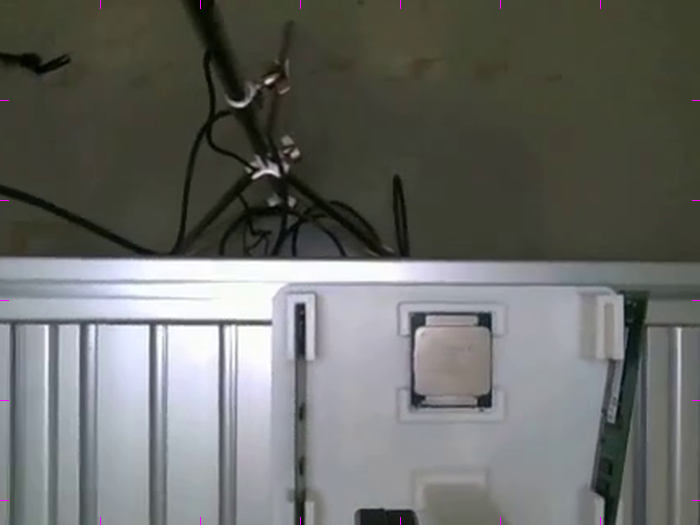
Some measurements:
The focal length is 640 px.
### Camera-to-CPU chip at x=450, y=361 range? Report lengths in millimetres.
345 mm.

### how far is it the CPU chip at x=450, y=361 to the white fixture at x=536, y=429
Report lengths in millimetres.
67 mm.

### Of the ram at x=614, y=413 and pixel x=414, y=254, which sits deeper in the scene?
Pixel x=414, y=254.

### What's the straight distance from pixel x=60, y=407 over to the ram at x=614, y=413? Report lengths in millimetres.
309 mm.

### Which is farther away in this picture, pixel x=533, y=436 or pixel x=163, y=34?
Pixel x=163, y=34.

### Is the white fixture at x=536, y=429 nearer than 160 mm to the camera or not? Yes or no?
No.

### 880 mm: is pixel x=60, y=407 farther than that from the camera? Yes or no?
No.

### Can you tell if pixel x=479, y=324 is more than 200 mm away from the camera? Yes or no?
Yes.

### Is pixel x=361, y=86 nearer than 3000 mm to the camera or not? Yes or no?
Yes.

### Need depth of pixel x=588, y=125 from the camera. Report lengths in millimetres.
1268 mm.

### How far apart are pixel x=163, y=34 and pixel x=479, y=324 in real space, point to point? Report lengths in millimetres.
1096 mm.

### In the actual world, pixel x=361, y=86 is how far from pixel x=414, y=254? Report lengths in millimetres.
340 mm.

